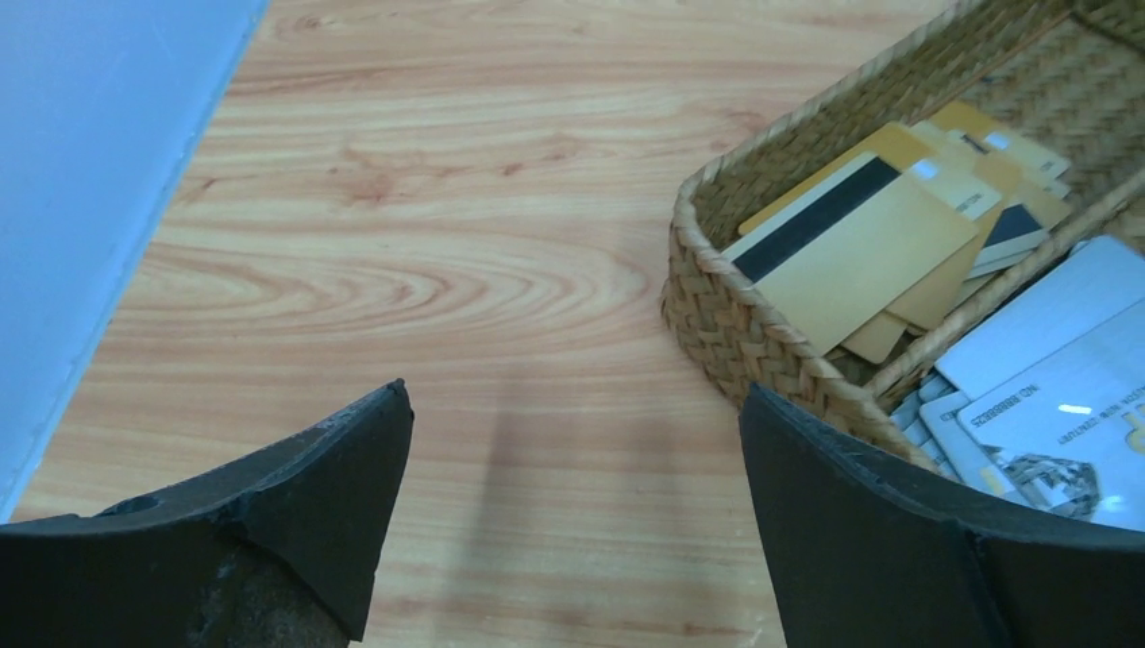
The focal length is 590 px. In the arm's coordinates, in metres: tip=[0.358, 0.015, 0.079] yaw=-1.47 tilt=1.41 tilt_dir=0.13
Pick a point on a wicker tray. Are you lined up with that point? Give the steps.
Wicker tray: at (1039, 61)
Where the gripper would land, going straight down: (606, 470)
Offset right in the picture ≈ 0.200 m
Offset up in the picture ≈ 0.180 m
Picture right, in the arm's axes = (cos(yaw), sin(yaw)) = (cos(-1.47), sin(-1.47)) = (0.101, -0.995)
Picture up, in the arm's axes = (-sin(yaw), cos(yaw)) = (0.995, 0.101)
Move = offset right · picture right + offset up · picture up = 0.200 · (0.101, -0.995) + 0.180 · (0.995, 0.101) = (0.199, -0.181) m
Goal = tip + move = (0.358, 0.015) + (0.199, -0.181) = (0.557, -0.166) m
Length of the move = √(0.199² + (-0.181)²) = 0.269 m
Lined up (within 0.02 m)? 0.269 ≥ 0.02, so no
